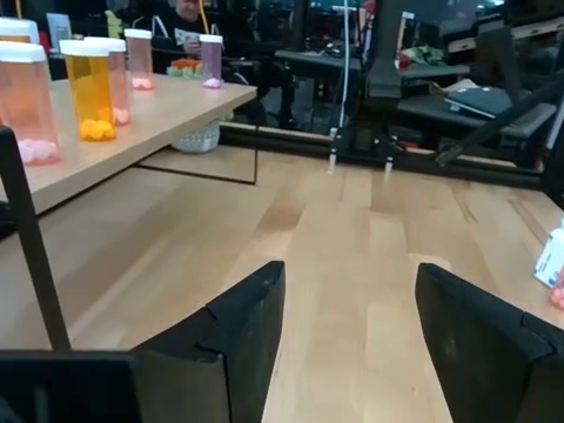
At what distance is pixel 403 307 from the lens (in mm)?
359

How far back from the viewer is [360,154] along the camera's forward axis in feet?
2.398

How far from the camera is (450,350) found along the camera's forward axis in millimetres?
80

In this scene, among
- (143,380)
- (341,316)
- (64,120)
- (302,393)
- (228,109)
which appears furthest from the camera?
(228,109)

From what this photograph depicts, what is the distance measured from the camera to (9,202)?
0.180 metres

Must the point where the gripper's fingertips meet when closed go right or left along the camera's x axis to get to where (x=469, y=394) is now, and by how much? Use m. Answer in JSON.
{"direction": "right", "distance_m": 0.017}

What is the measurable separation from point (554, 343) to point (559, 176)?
77.2 centimetres

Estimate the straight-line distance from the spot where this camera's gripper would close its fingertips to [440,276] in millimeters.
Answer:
26

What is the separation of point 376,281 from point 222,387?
1.174 ft

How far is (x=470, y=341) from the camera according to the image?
0.071 m

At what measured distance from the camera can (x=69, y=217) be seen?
0.480 metres

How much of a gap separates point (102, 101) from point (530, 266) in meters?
0.479

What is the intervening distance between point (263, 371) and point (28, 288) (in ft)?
1.161

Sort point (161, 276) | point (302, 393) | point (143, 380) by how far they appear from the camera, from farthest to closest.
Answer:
1. point (161, 276)
2. point (302, 393)
3. point (143, 380)

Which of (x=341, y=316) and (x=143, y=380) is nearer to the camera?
(x=143, y=380)

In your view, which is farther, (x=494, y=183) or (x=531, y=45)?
(x=494, y=183)

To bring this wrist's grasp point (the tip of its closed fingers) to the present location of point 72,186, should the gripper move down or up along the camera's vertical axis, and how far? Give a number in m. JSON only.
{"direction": "up", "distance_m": 0.034}

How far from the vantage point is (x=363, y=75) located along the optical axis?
0.666 metres

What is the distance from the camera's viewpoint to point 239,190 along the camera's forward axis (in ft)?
1.946

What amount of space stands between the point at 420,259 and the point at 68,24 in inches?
93.86

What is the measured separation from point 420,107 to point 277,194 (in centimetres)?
61.1

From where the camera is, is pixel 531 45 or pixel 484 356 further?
pixel 531 45

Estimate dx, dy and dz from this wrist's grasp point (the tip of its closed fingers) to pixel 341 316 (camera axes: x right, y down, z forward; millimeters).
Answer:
(34, 76, 238)

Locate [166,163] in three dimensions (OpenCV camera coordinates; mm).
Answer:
(-196, -81, 673)

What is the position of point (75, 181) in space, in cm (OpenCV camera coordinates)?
(-11.4, -1.7, 22.2)

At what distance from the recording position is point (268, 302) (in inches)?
3.29

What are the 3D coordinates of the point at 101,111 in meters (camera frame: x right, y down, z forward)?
(-0.124, -0.070, 0.276)
